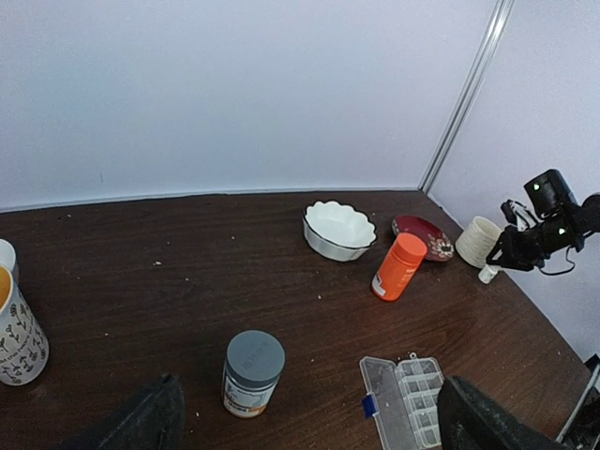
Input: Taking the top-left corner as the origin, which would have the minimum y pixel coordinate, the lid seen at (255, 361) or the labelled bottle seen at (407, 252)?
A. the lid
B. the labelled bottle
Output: B
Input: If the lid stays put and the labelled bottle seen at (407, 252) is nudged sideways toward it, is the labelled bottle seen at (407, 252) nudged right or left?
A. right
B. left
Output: B
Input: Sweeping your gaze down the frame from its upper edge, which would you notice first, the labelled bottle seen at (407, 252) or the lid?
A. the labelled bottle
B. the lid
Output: A
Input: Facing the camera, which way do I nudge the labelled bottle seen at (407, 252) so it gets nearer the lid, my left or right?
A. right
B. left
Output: A
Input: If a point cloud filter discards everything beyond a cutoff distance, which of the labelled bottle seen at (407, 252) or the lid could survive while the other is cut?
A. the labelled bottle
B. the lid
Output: B
